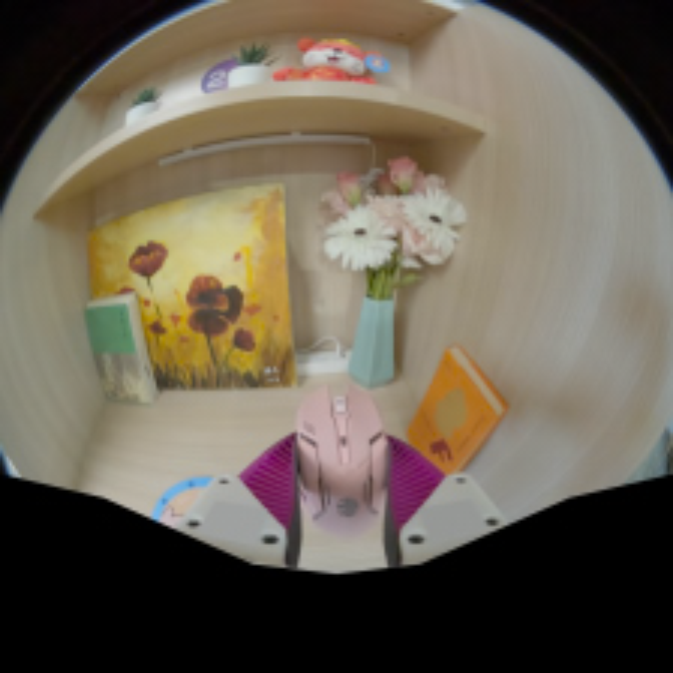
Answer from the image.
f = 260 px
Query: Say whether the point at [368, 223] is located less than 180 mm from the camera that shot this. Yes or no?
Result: no
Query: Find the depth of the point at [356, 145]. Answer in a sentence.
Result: The point at [356, 145] appears at a camera distance of 40.3 cm.
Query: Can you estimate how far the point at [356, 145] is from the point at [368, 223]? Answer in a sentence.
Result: The point at [368, 223] and the point at [356, 145] are 20.0 cm apart.
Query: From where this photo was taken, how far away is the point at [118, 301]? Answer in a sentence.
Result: The point at [118, 301] appears at a camera distance of 38.6 cm.
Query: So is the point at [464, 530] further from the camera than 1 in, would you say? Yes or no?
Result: yes
